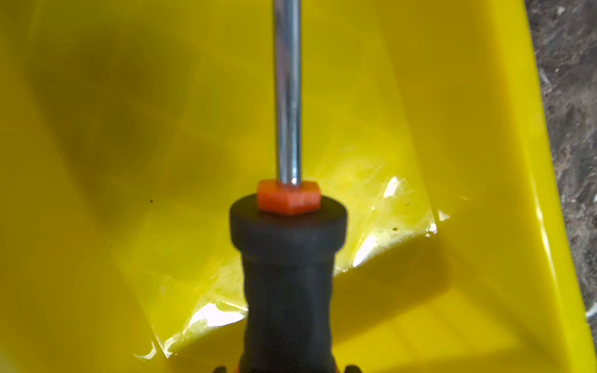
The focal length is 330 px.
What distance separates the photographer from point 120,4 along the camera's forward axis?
141mm

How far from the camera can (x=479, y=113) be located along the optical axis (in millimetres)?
109

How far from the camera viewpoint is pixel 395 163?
6.69 inches

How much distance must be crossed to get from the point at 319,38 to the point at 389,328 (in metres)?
0.140

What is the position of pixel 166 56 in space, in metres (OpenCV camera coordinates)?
(-0.059, -0.054, 0.147)

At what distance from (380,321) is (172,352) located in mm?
112

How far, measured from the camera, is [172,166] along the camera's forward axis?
0.153 meters

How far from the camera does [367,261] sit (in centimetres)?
17.6

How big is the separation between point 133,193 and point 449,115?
0.140 metres

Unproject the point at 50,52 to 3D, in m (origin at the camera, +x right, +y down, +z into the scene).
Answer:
(-0.106, -0.053, 0.139)

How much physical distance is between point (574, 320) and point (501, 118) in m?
0.066

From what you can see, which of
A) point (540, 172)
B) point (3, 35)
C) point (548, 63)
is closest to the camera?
point (540, 172)

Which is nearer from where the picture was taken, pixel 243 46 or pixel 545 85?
pixel 243 46

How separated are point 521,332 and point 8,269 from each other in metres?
0.180

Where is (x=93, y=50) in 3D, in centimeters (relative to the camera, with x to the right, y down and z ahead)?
(-8.9, -5.5, 14.2)

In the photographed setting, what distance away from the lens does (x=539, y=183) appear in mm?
98

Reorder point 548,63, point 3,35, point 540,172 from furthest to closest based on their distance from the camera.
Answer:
point 548,63, point 3,35, point 540,172

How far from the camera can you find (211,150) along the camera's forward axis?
155 millimetres

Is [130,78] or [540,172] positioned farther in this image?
[130,78]

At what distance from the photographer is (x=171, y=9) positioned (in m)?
0.145

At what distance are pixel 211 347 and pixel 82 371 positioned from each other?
0.224 feet

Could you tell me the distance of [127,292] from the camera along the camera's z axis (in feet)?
0.506
